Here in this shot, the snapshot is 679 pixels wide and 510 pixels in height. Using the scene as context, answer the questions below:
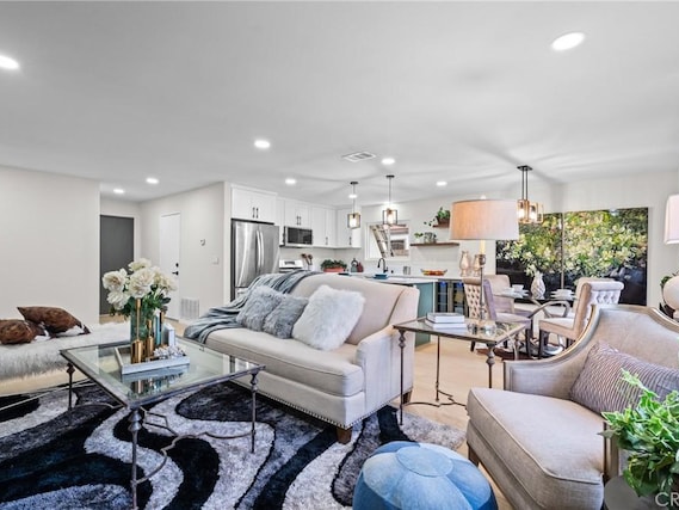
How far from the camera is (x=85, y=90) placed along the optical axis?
2.52 metres

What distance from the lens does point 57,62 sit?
2183mm

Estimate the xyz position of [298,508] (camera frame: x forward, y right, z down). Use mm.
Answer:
(1583, -183, 1144)

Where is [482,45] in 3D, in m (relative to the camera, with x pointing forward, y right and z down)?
(1.96, 0.81, -1.18)

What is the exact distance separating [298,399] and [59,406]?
184 centimetres

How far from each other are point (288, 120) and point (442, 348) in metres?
3.31

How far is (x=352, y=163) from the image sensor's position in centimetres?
436

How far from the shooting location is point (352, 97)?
2.61m

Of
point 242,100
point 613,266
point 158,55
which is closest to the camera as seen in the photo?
point 158,55

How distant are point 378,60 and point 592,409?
2152 mm

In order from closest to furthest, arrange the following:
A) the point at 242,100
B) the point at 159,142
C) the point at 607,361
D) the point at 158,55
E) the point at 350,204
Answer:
the point at 607,361 < the point at 158,55 < the point at 242,100 < the point at 159,142 < the point at 350,204

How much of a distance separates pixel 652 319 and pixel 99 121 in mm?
4188

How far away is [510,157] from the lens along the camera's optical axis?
4018mm

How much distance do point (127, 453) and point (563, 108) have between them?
3825 mm

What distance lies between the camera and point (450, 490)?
3.86ft

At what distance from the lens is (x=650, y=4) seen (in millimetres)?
1627

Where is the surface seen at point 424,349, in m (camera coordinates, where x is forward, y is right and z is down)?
(4.45, 1.08, 1.20)

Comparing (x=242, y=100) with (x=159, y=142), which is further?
(x=159, y=142)

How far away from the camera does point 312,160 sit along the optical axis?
4.28 meters

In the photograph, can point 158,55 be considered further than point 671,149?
No

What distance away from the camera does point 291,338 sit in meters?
2.86

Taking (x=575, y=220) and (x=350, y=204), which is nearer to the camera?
(x=575, y=220)

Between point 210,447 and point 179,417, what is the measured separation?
53 cm
